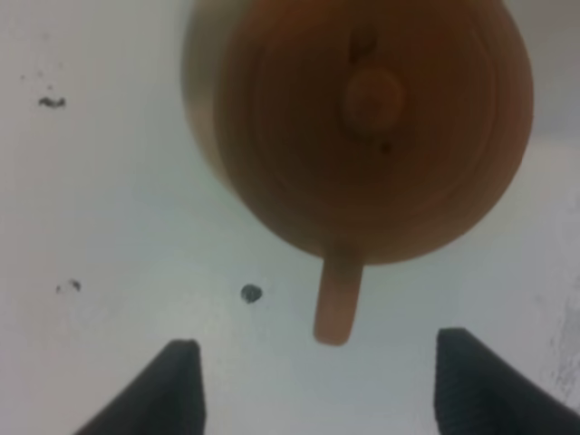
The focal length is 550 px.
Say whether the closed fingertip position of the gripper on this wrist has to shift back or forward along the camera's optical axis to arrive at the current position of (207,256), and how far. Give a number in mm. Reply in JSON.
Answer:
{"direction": "forward", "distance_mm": 89}

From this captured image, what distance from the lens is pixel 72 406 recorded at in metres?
0.226

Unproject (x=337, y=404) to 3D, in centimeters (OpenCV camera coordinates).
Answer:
(1.8, 7.5, 22.3)

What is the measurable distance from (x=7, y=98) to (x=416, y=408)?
0.633ft

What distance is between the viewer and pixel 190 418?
0.110 meters

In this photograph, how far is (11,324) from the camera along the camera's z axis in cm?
21.9

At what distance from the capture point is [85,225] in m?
0.208

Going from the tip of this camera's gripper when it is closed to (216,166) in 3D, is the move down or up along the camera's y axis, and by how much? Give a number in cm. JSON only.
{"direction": "up", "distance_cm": 4.9}

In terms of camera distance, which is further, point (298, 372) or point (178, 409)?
point (298, 372)

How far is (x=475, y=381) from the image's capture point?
0.095m

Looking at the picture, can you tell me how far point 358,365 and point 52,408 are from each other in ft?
0.412

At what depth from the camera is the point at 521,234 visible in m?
0.205

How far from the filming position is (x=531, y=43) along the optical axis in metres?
0.188

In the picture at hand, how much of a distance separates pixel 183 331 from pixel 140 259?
33 mm

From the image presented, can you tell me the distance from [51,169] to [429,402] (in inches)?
6.70

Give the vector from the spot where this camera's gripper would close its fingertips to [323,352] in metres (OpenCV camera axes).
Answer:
(0.010, 0.023, 0.098)

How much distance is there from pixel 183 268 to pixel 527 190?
0.427 feet

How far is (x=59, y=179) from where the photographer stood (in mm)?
204

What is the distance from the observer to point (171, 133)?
199 mm

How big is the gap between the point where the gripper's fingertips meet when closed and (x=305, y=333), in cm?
9.7

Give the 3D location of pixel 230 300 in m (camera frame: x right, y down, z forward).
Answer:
(-0.024, 0.032, 0.214)

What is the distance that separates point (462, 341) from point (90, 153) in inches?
5.88

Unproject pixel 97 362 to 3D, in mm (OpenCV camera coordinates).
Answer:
(-77, 57, 221)
